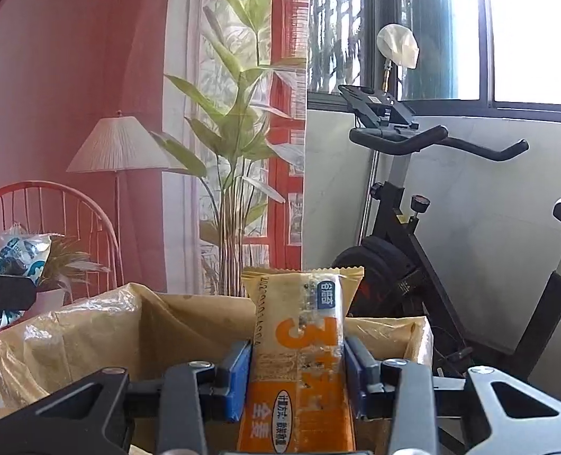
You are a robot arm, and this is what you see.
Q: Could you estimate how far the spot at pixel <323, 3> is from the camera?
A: The depth is 151.6 centimeters.
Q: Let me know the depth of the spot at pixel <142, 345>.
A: Estimated at 38.9 centimeters.
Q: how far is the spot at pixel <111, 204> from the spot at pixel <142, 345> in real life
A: Estimated: 53.9 centimeters.
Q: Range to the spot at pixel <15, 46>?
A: Close to 65.1 centimeters.
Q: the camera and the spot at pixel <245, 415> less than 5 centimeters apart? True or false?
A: False.
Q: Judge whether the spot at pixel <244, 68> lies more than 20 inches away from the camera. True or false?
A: True.
